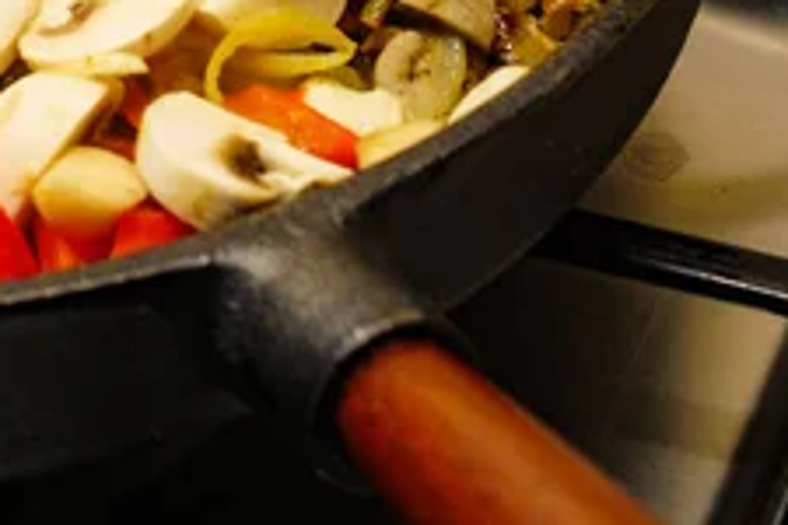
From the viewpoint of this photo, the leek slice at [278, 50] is 0.580 meters away.
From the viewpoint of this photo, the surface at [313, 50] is 0.582 meters away.
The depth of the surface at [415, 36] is 0.585 meters.
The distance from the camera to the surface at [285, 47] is 0.580 meters.
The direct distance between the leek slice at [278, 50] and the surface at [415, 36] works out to 0.023 meters.
